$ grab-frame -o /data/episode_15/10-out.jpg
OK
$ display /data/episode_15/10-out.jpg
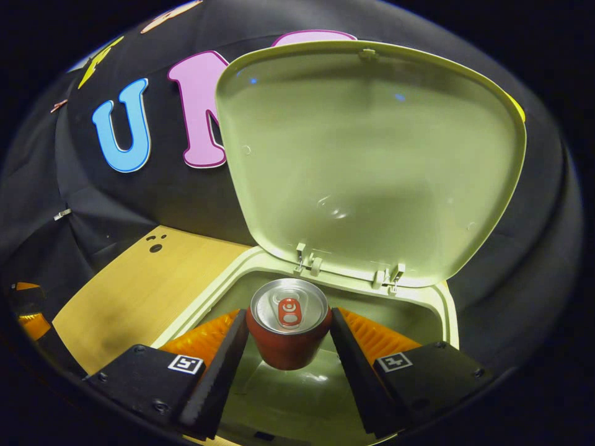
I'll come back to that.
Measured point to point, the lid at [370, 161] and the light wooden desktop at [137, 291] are 24.8 inches apart.
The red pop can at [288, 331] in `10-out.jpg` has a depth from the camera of 3.8 inches.
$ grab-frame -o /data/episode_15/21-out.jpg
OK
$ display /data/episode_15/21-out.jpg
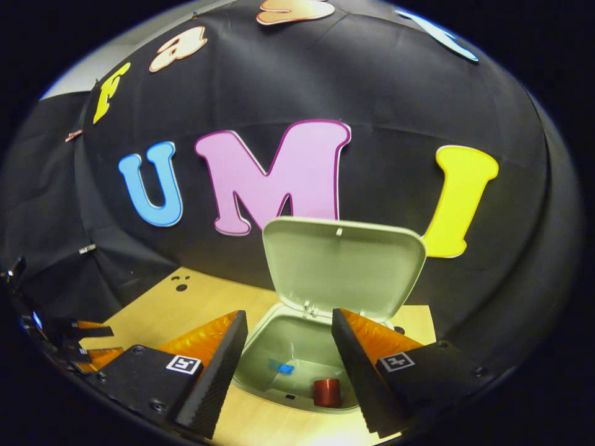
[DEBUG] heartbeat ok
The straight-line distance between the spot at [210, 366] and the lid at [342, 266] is 7.2 inches.
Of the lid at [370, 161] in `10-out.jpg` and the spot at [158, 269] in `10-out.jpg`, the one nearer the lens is the lid at [370, 161] in `10-out.jpg`.
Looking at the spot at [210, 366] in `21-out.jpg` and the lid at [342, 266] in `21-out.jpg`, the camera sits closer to the spot at [210, 366] in `21-out.jpg`.
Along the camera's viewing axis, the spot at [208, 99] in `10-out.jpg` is 10.5 inches out.
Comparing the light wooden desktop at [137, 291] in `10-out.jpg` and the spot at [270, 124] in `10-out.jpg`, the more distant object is the light wooden desktop at [137, 291] in `10-out.jpg`.
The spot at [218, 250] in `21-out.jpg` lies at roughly 24.1 inches from the camera.
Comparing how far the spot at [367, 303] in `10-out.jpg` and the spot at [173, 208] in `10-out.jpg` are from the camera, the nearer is the spot at [367, 303] in `10-out.jpg`.
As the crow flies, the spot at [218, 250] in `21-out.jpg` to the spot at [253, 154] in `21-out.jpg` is 14.9 inches.
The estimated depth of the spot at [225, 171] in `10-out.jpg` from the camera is 14.9 inches.
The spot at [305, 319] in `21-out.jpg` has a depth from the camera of 11.6 inches.
